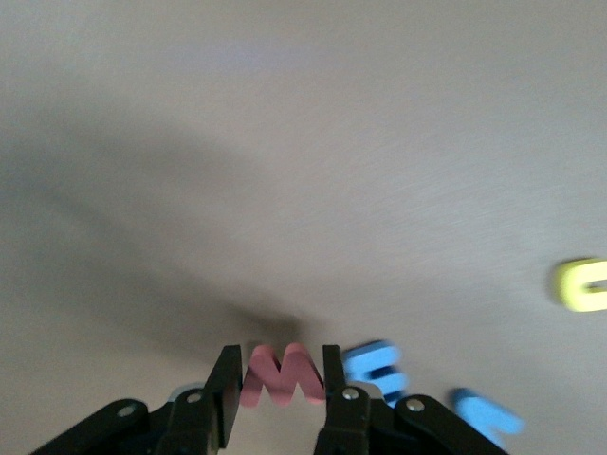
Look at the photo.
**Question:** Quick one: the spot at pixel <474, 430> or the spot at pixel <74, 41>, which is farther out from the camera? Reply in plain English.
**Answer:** The spot at pixel <74, 41>, I'd say.

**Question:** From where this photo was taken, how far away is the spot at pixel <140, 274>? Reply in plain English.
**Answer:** Close to 17.5 centimeters.

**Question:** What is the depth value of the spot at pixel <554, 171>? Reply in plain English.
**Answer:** I'd say 17.3 centimeters.

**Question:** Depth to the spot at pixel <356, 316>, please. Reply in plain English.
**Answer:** 17.8 centimeters from the camera.

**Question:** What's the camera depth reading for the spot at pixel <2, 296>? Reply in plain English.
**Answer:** It's about 17.5 centimeters away.

